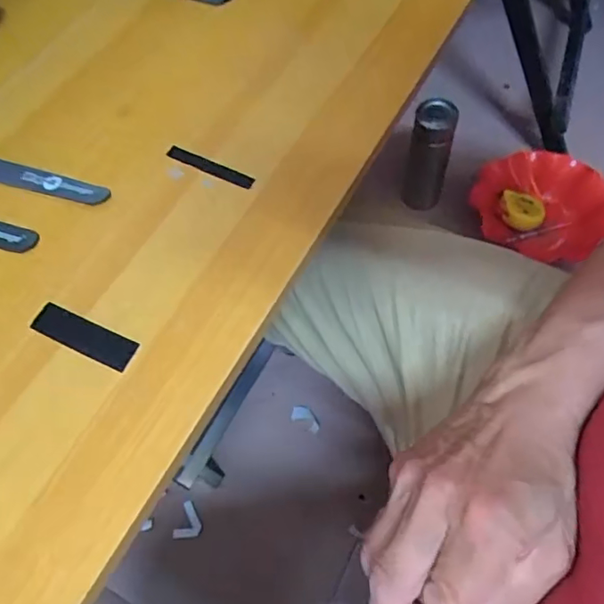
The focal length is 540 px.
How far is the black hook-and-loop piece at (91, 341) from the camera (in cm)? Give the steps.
Edges: (37, 314), (131, 358)
Physical span ≈ 6.1 cm
Apparent span = √((131 − 37)² + (358 − 314)²) = 104 px
Distance from the camera = focal length × physical span ÷ apparent span = 540 × 6.1 ÷ 104 = 31.7 cm
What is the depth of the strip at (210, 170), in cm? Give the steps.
Edges: (168, 150), (253, 185)
Physical span ≈ 6.3 cm
Apparent span = √((253 − 168)² + (185 − 150)²) = 92 px
Distance from the camera = focal length × physical span ÷ apparent span = 540 × 6.3 ÷ 92 = 37.0 cm
